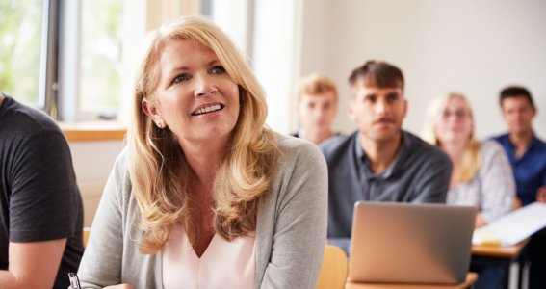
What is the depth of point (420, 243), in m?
2.262
